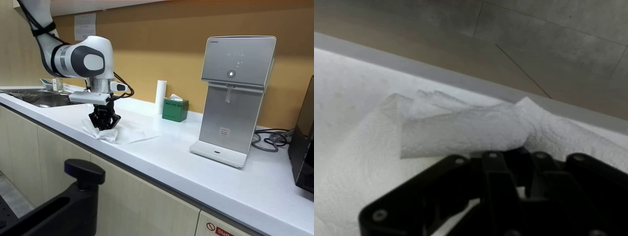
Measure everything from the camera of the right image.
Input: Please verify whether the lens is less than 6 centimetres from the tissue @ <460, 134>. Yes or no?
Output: no
